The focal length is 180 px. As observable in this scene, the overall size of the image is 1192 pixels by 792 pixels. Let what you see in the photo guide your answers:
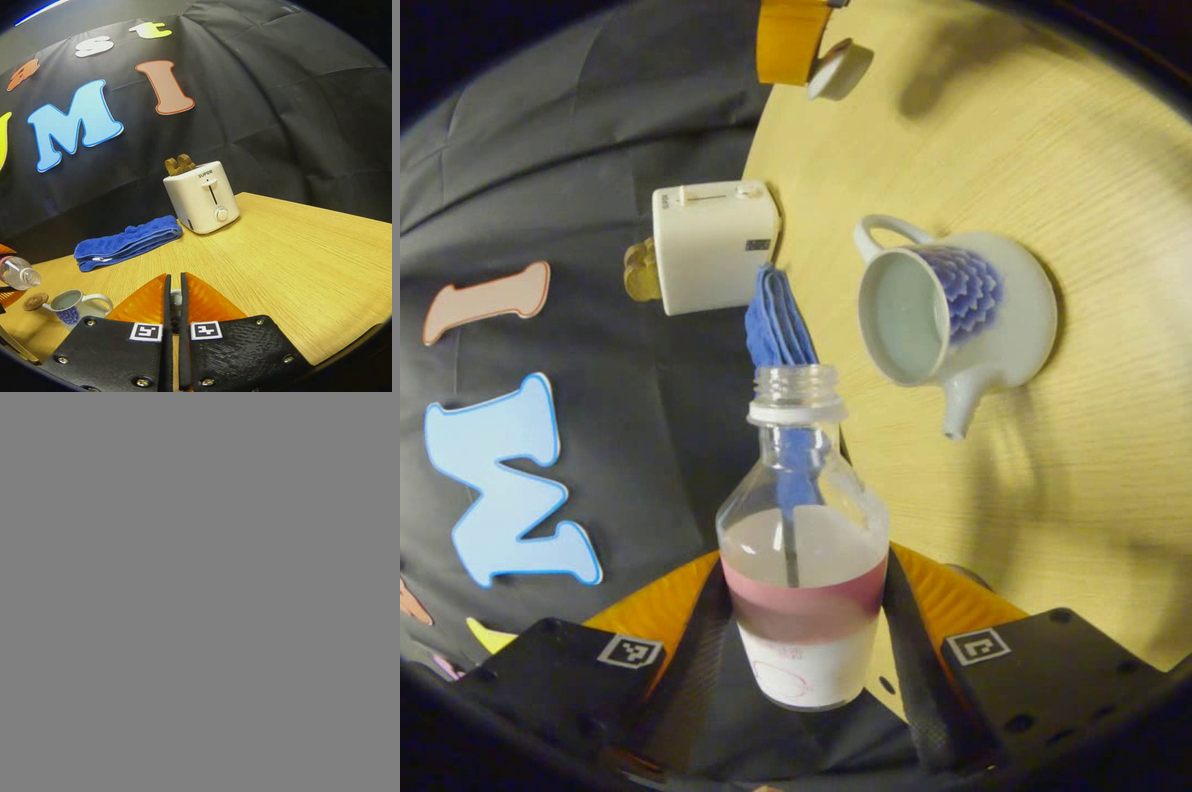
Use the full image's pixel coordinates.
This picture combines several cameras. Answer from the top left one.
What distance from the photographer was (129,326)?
0.06 meters

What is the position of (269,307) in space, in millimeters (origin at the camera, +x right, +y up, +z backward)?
(83, -131, -144)

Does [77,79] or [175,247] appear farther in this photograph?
[77,79]

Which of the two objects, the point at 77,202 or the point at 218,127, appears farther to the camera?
the point at 218,127

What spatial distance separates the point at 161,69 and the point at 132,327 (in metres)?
0.88

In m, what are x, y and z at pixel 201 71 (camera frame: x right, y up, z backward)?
(0.051, 0.643, -0.627)

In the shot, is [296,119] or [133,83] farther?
[133,83]

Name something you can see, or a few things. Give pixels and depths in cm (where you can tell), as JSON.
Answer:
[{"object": "round woven coaster", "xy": [35, 301]}, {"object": "white toaster", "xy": [201, 197], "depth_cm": 38.9}, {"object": "wooden table", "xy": [318, 272]}, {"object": "folded blue towel", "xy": [128, 244], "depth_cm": 42.4}, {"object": "white teapot lid", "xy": [176, 299]}]

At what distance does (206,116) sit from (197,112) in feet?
0.14

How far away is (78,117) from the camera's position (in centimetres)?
50.5

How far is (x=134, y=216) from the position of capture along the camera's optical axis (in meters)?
0.60

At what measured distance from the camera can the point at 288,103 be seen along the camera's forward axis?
0.48 meters

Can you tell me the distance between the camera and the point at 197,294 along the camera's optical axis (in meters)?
0.10

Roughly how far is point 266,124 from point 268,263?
56.3cm

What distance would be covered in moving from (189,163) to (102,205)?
0.35 metres

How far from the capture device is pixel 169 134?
2.029 feet

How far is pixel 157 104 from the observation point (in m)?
0.60

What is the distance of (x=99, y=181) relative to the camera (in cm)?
55.4
